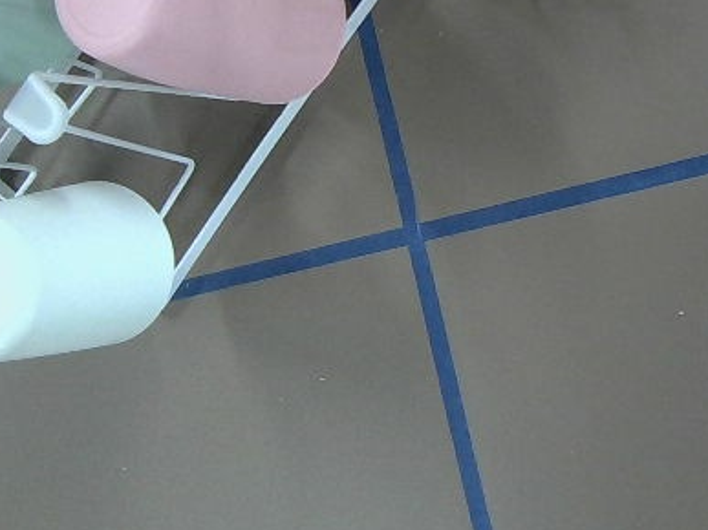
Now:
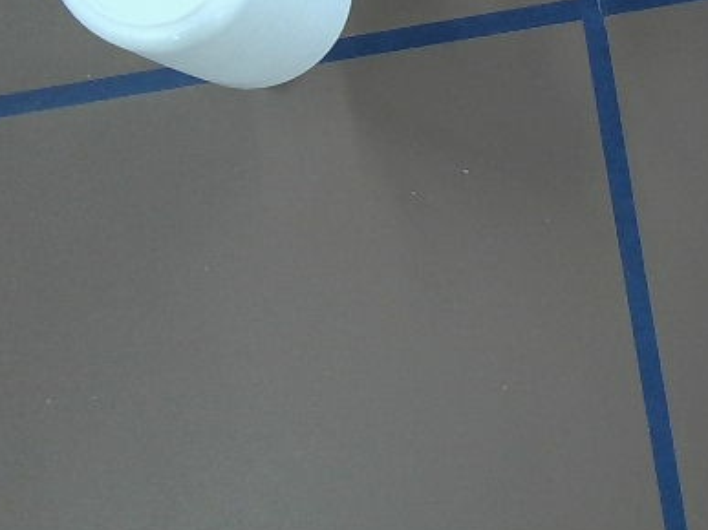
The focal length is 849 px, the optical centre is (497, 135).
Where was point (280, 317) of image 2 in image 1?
[181, 508]
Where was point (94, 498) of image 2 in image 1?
out of view
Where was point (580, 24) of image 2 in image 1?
[406, 249]
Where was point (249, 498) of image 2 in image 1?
out of view
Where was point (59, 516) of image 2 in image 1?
out of view
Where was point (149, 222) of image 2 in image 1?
[77, 431]
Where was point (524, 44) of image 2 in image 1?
[361, 269]
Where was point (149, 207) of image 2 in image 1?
[77, 418]
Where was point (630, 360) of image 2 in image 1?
out of view
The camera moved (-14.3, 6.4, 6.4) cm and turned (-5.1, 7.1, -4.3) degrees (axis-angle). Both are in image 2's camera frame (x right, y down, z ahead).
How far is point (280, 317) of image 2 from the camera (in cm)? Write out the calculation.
In image 1: (181, 508)
Lens distortion: small
Corrected for the turn = (181, 508) rotated by (5.1, -7.1, 4.3) degrees = (43, 410)
Parallax in x = 43 - 280 = -237 px
Pixels from centre = 43 - 497 = -454 px
Depth = (focal length * move right - pixels from centre * move ahead) / parallax = (849 * (-14.3) - (-454) * 6.4) / (-237) = (-12140.7 - (-2905.6)) / (-237) = -9235.1 / (-237) = 39.0 cm
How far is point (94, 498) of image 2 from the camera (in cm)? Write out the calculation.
In image 1: out of view, so can't triangulate
Depth ~ 39.4 cm
